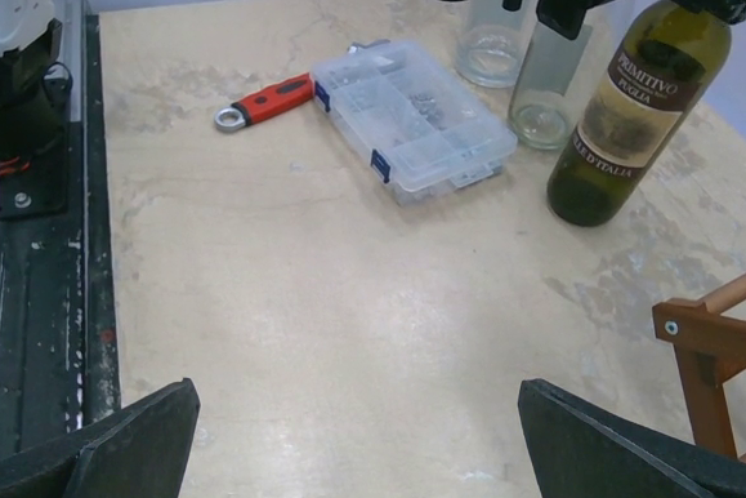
Operator: Suppose you trimmed away the right half of the picture. Would most of the bottle at pixel column 673, row 50 remain?
Robot: no
Operator: From the camera's view, if the gripper moved a little rightward, would the space between it and the bottle at pixel column 673, row 50 get smaller or larger?
Robot: smaller
